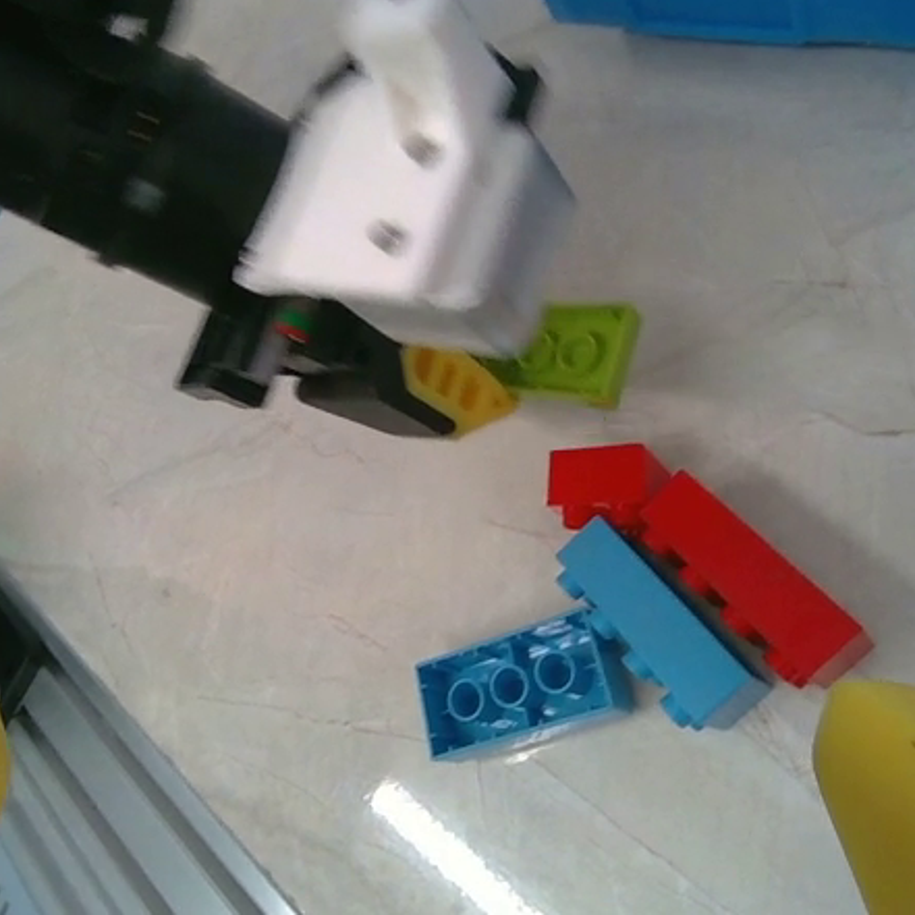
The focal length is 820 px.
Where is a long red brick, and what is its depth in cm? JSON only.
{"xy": [747, 579], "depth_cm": 22.0}
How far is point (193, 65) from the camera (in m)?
0.203
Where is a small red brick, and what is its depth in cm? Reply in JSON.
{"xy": [608, 476], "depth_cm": 25.4}
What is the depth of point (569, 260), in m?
0.331
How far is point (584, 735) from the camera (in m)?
0.259
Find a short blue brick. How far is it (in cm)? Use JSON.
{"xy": [525, 687], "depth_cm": 25.1}
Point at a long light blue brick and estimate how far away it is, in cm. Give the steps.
Location: (654, 635)
Opposite edges: (569, 542), (737, 719)
Apparent size = √((737 − 569)² + (719 − 542)²) = 244 px
Actual size ≈ 6.7 cm
Depth = focal length × actual size ÷ apparent size = 820 × 6.7 ÷ 244 = 22.5 cm
